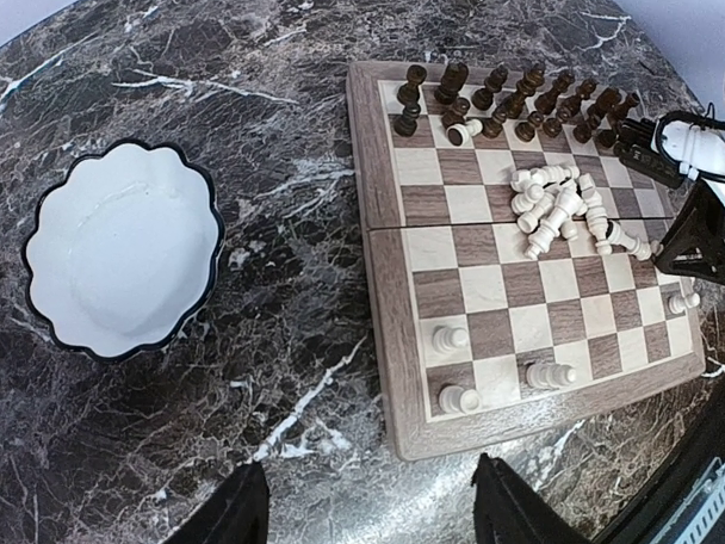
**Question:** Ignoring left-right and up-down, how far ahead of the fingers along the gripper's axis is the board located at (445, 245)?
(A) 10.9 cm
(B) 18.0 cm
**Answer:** (B) 18.0 cm

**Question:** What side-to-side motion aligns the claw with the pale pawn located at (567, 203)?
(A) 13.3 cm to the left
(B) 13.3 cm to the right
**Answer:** (B) 13.3 cm to the right

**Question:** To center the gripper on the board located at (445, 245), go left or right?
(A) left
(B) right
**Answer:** (B) right

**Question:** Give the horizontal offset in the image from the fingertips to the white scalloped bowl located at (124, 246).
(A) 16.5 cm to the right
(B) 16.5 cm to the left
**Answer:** (B) 16.5 cm to the left

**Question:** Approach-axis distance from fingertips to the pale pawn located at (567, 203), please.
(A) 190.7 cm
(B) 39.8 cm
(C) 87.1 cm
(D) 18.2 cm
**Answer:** (D) 18.2 cm

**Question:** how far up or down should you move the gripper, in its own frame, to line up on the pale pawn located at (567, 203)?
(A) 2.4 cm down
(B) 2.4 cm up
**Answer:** (B) 2.4 cm up

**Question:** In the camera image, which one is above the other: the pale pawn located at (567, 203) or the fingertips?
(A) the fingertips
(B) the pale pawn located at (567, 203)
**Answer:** (B) the pale pawn located at (567, 203)

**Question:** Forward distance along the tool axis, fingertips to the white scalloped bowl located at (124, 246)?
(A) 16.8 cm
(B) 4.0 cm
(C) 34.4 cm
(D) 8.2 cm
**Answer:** (A) 16.8 cm

